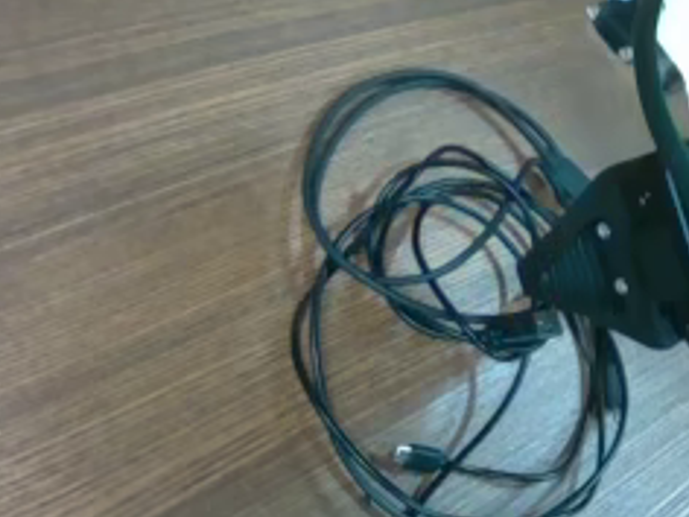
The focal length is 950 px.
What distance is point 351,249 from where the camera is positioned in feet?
1.39

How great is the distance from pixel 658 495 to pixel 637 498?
14 mm

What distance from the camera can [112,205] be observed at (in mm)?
386

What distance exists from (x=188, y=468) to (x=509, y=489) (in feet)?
0.46

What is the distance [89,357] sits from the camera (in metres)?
0.37

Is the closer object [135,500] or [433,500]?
[135,500]

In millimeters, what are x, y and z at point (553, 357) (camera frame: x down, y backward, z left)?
(48, -452, -101)

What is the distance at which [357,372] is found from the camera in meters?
0.41

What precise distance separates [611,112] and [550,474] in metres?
0.21

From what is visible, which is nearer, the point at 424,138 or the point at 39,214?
the point at 39,214

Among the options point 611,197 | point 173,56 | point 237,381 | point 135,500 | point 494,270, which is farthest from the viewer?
point 494,270

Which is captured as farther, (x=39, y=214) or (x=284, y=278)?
(x=284, y=278)

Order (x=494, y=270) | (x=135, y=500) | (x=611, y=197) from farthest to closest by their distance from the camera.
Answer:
(x=494, y=270) → (x=135, y=500) → (x=611, y=197)

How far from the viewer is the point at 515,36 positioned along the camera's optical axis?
50.3 cm

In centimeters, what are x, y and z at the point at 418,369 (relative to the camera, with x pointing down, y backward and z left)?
(4.9, -41.9, -3.4)

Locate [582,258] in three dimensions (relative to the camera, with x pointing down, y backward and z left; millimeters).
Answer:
(0, -342, -88)

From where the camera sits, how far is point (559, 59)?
512 mm

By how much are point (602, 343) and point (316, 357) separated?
155 millimetres

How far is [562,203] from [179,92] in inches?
7.65

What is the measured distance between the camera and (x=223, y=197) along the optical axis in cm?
40.6

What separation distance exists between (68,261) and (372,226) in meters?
0.12

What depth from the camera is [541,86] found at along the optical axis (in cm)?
50.1

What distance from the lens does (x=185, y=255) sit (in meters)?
0.39
